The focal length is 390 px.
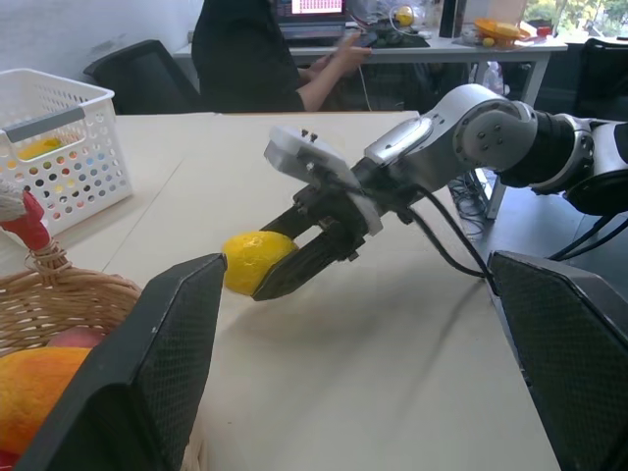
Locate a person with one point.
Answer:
(255, 50)

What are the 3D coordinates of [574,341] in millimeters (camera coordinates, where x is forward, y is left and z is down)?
(69, -47, 19)

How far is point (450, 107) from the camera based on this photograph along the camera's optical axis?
31.6cm

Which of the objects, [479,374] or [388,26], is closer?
[479,374]

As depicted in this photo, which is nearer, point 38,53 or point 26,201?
point 26,201

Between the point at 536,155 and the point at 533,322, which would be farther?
the point at 536,155

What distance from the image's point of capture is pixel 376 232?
31.4 centimetres

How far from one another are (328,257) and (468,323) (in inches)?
5.61

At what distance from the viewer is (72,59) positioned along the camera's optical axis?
2.953 feet

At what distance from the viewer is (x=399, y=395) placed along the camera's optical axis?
0.294 metres

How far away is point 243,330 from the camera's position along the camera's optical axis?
341 millimetres

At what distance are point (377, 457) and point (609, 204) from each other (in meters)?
0.285

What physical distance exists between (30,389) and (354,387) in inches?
8.43

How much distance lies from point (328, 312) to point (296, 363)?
2.29 inches

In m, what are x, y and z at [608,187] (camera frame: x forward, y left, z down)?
(0.316, -0.244, -0.041)

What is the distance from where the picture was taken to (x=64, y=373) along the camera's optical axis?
0.752 ft

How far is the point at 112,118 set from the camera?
469 mm

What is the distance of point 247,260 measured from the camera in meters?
0.312
